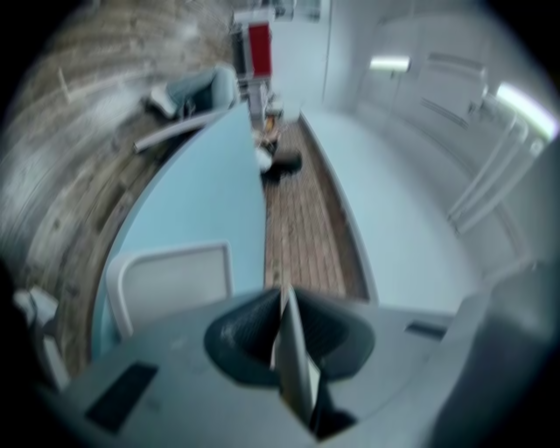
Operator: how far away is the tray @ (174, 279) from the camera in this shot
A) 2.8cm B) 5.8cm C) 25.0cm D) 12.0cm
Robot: D
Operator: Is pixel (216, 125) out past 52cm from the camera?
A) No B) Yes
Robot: A
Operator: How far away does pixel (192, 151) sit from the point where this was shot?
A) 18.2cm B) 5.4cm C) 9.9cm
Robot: A
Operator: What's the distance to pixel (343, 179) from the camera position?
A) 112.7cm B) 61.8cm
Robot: A
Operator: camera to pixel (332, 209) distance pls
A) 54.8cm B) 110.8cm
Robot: B
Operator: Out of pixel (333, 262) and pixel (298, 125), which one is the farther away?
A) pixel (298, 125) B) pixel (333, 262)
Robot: A
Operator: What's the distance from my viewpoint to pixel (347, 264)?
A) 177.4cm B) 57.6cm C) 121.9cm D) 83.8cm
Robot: D
